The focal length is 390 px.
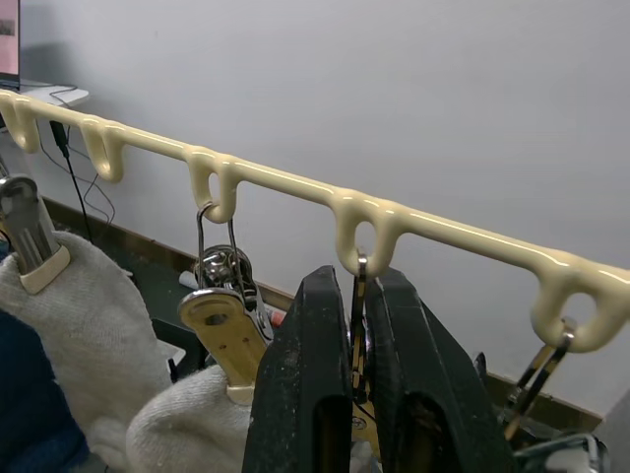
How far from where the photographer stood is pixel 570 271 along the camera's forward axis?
7.6cm

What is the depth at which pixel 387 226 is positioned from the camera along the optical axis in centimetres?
8.6

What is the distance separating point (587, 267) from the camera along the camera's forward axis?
0.249ft

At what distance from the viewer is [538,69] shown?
2.026 feet

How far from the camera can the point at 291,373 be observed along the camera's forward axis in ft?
0.209

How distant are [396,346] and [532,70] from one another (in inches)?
28.07

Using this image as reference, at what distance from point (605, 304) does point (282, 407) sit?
0.215ft

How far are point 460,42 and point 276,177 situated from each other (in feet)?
2.252

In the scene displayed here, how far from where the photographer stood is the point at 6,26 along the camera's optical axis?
931 mm

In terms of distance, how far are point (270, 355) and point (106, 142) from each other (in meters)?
0.081

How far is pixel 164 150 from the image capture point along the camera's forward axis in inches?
4.11

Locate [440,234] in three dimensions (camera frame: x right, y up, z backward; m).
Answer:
(0.027, 0.000, -0.082)

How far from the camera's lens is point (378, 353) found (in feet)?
0.239

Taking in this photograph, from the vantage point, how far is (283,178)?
0.096 meters

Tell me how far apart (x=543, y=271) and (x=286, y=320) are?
0.173 ft

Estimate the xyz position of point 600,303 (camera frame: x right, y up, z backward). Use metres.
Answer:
(0.056, -0.014, -0.075)

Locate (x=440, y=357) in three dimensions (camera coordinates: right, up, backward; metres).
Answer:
(0.021, -0.021, -0.066)

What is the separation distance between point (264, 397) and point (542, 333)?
59mm
